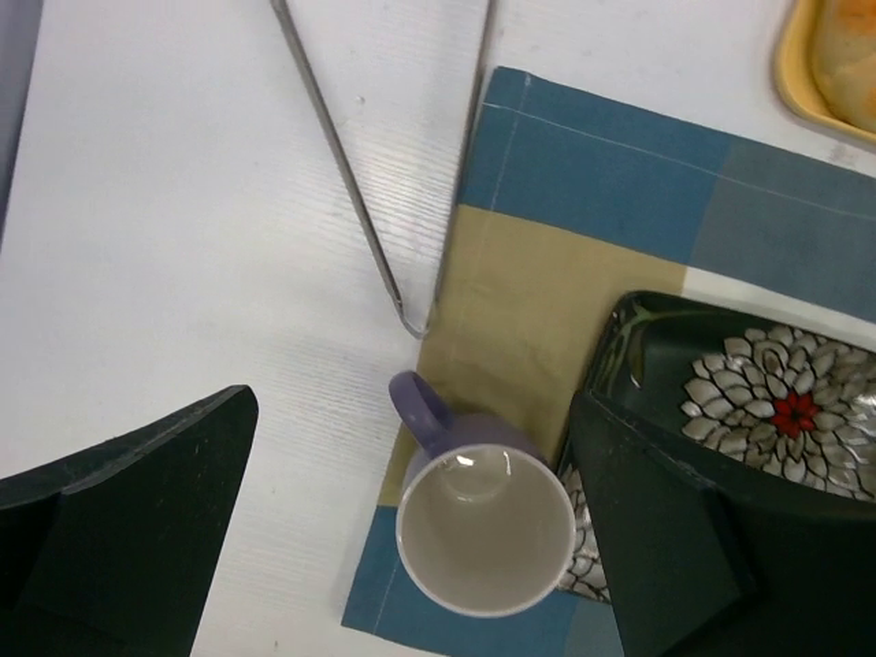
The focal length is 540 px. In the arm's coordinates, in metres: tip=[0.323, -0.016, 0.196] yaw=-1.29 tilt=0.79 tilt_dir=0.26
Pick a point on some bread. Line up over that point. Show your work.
Bread: pixel (843, 44)
Going straight down, the gripper lands at: (417, 336)
Error right in the picture ~ 0.225 m
Error up in the picture ~ 0.159 m
Picture right, in the arm's axes = (cos(yaw), sin(yaw)) = (cos(-1.29), sin(-1.29)) = (0.277, -0.961)
Picture up, in the arm's axes = (-sin(yaw), cos(yaw)) = (0.961, 0.277)
Move = error right * picture right + error up * picture up = 0.225 * (0.277, -0.961) + 0.159 * (0.961, 0.277) = (0.215, -0.172) m
New position = tip + move = (0.323, -0.016) + (0.215, -0.172) = (0.538, -0.188) m
Distance to move = sqrt(0.215**2 + (-0.172)**2) = 0.275 m
Lined up before moving (within 0.02 m)? 0.275 >= 0.02, so no
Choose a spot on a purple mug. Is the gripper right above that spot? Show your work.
Purple mug: pixel (485, 523)
Going straight down, the gripper lands at: (417, 336)
Error right in the picture ~ 0.040 m
Error up in the picture ~ -0.107 m
Picture right, in the arm's axes = (cos(yaw), sin(yaw)) = (cos(-1.29), sin(-1.29)) = (0.277, -0.961)
Picture up, in the arm's axes = (-sin(yaw), cos(yaw)) = (0.961, 0.277)
Move = error right * picture right + error up * picture up = 0.040 * (0.277, -0.961) + (-0.107) * (0.961, 0.277) = (-0.092, -0.068) m
New position = tip + move = (0.323, -0.016) + (-0.092, -0.068) = (0.231, -0.084) m
Distance to move = sqrt((-0.092)**2 + (-0.068)**2) = 0.114 m
Lined up (within 0.02 m)? 0.114 >= 0.02, so no
